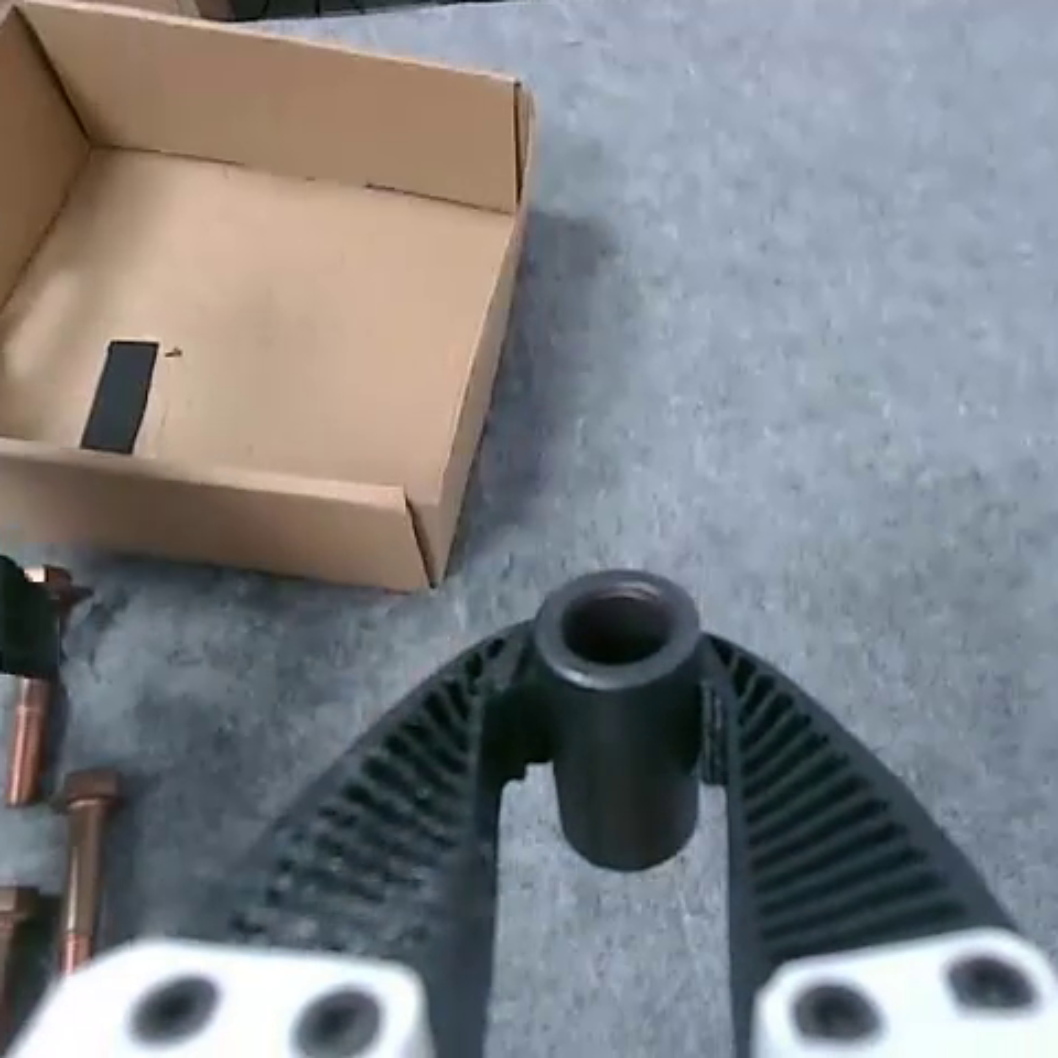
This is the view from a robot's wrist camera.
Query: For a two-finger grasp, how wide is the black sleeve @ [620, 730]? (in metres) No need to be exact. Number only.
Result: 0.02
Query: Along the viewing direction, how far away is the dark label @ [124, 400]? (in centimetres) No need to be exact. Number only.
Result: 37
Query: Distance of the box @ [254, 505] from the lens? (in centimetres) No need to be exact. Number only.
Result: 30
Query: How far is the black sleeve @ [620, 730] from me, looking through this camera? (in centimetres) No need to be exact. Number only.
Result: 12
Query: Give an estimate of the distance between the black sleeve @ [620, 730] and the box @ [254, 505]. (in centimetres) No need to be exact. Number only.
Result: 22
